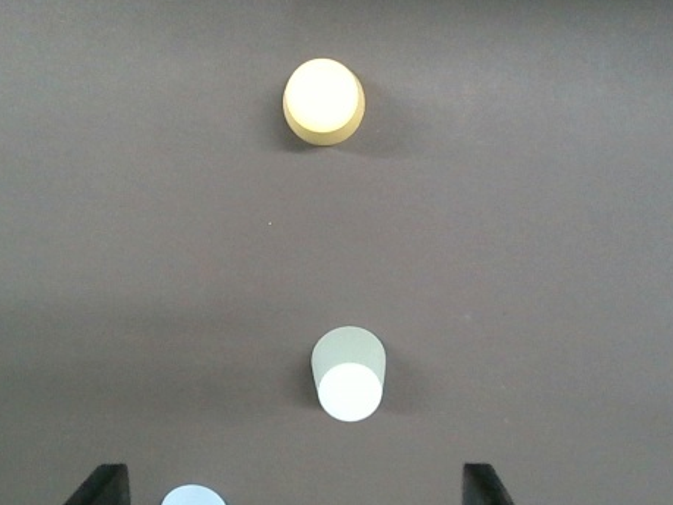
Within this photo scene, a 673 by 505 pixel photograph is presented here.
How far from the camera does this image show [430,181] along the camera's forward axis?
21.68 inches

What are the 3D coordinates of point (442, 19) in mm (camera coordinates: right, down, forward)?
(96, -210, 528)

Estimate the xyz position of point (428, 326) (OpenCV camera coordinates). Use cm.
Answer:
(9.3, 7.6, 57.4)

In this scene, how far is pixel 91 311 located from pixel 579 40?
1.765ft

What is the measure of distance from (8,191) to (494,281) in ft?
1.604

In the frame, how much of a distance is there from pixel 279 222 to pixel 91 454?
0.328 metres

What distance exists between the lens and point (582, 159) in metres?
0.548

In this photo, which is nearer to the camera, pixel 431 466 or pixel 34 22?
pixel 34 22

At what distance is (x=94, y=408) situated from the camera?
23.15 inches

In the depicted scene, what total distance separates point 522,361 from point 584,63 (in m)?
0.291

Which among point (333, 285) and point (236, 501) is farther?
point (236, 501)

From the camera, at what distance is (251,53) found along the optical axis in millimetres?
531

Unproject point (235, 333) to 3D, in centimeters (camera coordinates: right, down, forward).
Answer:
(-10.4, 8.4, 57.5)

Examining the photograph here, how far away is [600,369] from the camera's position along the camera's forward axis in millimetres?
582

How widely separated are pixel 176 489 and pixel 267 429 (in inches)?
4.90

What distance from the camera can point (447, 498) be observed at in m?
0.605

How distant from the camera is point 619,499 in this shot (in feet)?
1.987

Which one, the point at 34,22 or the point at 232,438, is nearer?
the point at 34,22

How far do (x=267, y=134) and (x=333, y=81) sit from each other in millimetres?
117

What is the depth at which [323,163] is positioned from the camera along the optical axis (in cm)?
54.8

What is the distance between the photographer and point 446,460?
59.8 centimetres
